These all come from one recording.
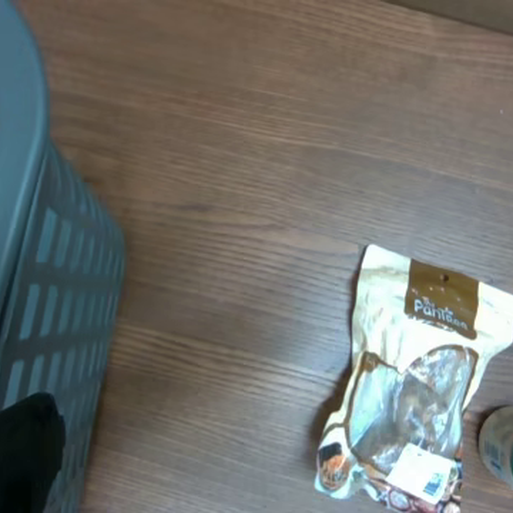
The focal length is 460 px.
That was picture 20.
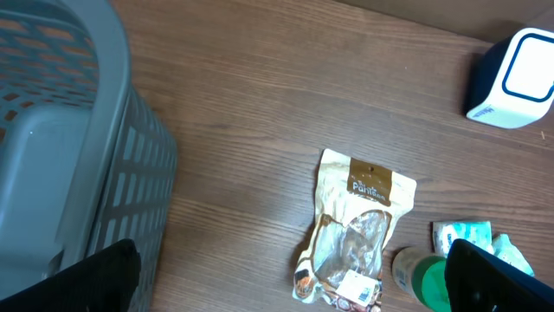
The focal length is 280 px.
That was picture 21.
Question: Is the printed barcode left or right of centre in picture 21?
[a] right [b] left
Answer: [a]

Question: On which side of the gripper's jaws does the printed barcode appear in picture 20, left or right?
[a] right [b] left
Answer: [a]

